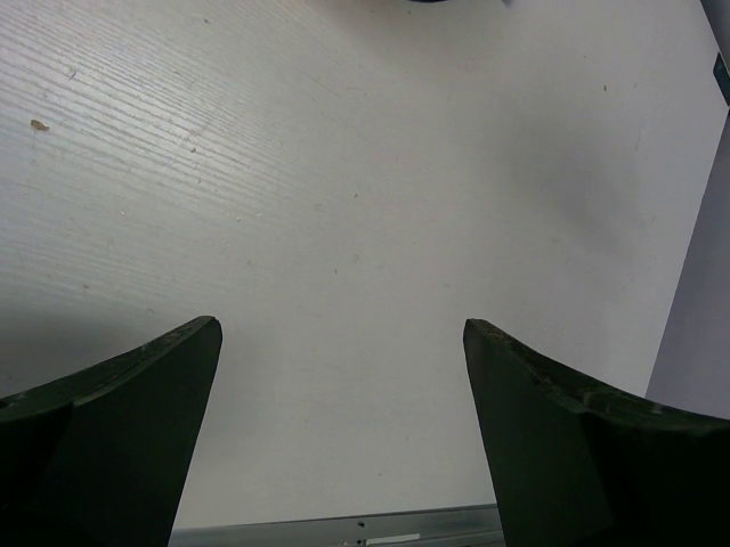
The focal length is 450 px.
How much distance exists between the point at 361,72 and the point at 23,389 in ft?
0.89

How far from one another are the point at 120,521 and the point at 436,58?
347 millimetres

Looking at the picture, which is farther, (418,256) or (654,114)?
(654,114)

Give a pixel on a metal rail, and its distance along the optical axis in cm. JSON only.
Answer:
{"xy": [341, 529], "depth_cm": 36.4}

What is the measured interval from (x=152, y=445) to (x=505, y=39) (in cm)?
40.9

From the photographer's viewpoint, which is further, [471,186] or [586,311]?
[586,311]

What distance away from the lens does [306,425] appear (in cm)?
32.4

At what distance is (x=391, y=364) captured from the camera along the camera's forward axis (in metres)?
0.36

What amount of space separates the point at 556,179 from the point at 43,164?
437 mm

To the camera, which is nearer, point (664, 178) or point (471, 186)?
point (471, 186)

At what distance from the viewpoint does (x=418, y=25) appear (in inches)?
12.75

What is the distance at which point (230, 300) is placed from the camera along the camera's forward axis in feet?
0.90

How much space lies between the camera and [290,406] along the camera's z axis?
0.31 m

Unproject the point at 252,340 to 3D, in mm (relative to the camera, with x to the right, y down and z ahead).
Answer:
(-67, 40, 288)

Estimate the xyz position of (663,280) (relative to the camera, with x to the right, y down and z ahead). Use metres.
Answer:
(0.475, 0.005, 0.686)

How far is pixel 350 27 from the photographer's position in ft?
0.96

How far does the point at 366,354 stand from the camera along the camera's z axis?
34.7 centimetres

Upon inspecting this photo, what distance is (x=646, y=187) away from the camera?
0.59m
